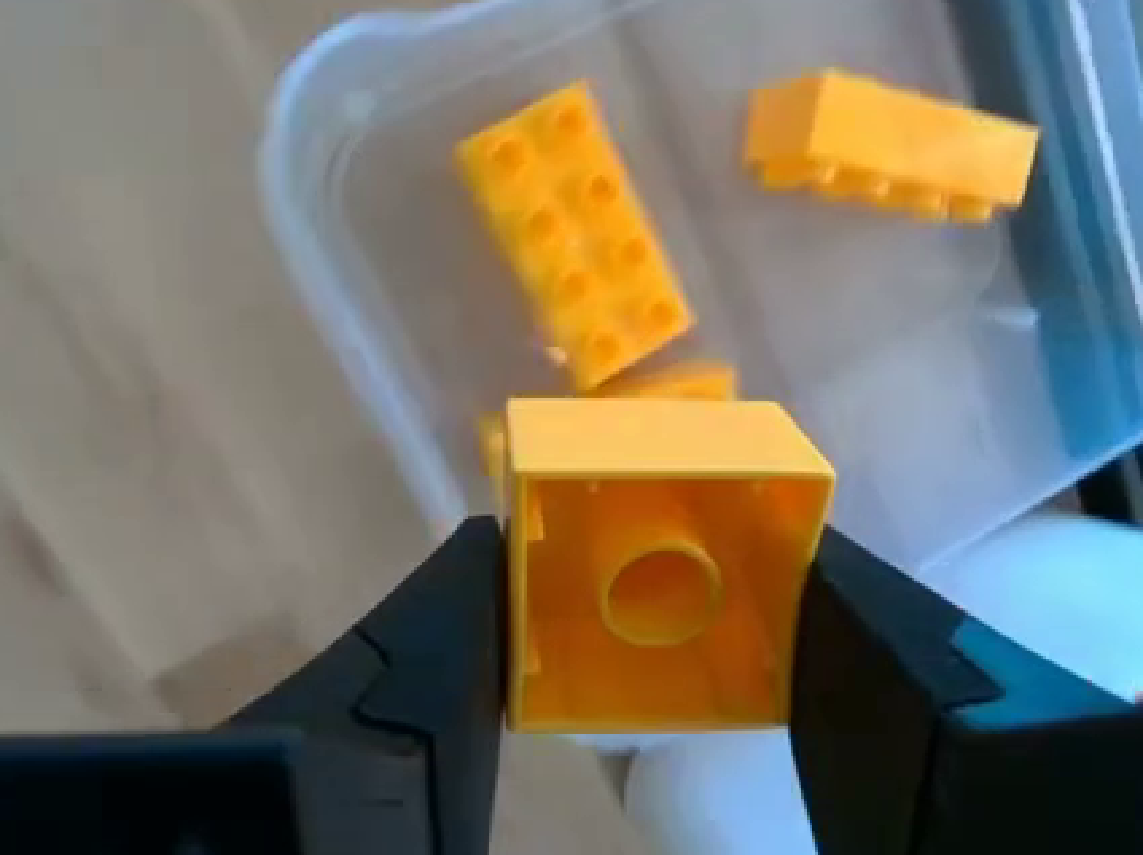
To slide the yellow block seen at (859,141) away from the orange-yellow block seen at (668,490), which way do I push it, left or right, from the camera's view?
right
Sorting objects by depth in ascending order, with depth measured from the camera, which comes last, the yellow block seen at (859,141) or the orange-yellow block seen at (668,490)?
the yellow block
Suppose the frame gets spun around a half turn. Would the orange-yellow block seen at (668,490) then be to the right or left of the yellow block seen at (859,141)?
right
